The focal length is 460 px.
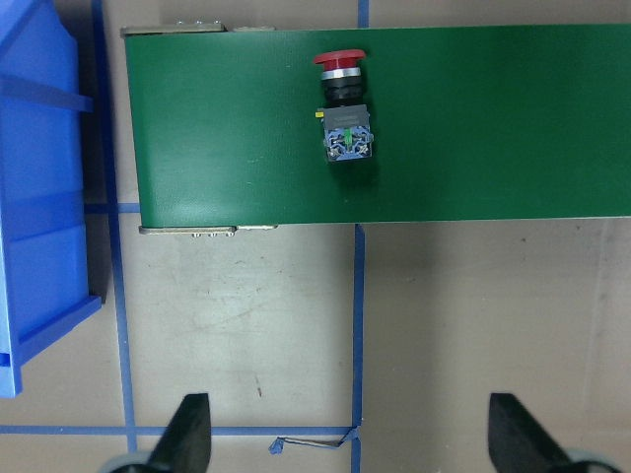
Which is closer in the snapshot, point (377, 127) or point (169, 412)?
point (377, 127)

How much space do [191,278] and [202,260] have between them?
22mm

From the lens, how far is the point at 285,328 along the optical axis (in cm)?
46.7

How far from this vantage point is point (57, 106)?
1.196 feet

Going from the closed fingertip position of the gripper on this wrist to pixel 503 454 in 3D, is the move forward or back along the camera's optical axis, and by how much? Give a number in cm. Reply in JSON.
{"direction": "back", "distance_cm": 2.7}

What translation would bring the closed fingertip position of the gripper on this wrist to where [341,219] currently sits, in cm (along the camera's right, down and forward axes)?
(0.7, -7.3, 21.5)

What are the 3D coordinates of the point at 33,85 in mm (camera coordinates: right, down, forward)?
(-208, -112, 333)

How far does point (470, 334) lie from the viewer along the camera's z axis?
1.532 ft

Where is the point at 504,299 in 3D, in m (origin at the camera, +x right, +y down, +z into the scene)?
(0.187, 0.061, 0.460)

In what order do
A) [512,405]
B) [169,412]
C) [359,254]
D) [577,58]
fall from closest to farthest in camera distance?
[512,405]
[577,58]
[359,254]
[169,412]

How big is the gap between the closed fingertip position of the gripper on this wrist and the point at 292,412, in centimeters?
34.9

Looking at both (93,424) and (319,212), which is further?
(93,424)

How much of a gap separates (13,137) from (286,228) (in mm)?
232

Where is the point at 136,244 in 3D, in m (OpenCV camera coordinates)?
(-0.179, 0.006, 0.452)

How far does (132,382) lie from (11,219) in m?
0.23

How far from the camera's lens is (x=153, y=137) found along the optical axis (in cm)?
36.5

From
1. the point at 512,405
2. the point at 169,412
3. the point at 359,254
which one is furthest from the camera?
the point at 169,412

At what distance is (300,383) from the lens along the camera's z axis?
0.48m

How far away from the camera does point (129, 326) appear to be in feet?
1.53

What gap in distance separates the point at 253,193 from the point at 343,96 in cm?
10.5

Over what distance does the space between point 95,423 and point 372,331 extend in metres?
0.31

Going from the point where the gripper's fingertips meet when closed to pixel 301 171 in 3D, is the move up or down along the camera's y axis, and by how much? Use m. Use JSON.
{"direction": "up", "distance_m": 0.111}

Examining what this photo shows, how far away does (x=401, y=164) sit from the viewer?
1.207ft

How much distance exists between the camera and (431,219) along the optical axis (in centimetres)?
37.4

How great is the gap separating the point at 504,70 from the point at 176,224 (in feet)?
0.94

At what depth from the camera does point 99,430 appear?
48.8 cm
